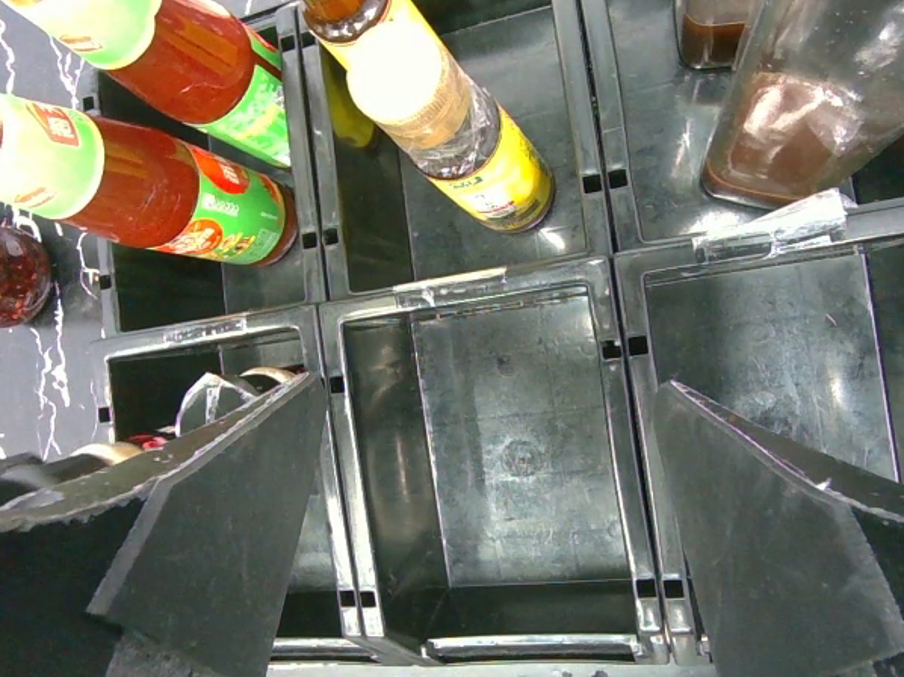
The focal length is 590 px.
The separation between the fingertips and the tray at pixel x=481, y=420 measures 162 mm.
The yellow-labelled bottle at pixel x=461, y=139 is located 88 mm from the end effector's fingertips.
